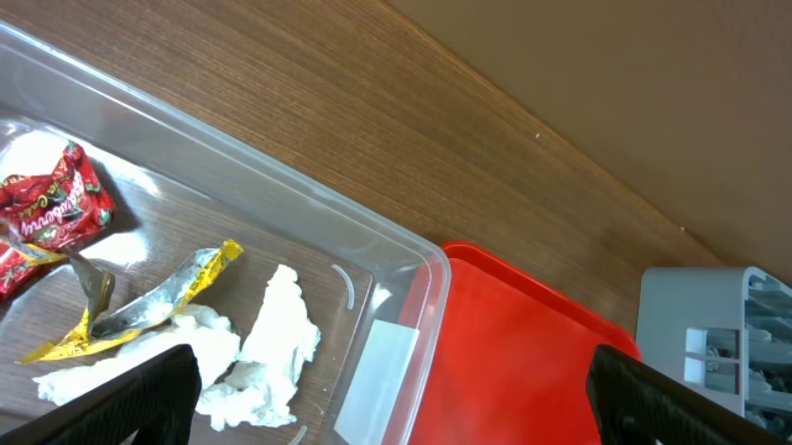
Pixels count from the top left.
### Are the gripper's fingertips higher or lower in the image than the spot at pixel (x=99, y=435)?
higher

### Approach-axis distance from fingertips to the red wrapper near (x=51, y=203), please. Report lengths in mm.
approx. 143 mm

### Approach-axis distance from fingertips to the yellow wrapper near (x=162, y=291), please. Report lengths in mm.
approx. 126 mm

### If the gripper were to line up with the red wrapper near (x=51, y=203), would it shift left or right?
left

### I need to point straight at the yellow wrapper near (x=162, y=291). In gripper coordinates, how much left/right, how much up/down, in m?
0.140 m left / 0.069 m down

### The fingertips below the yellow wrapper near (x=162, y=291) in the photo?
yes

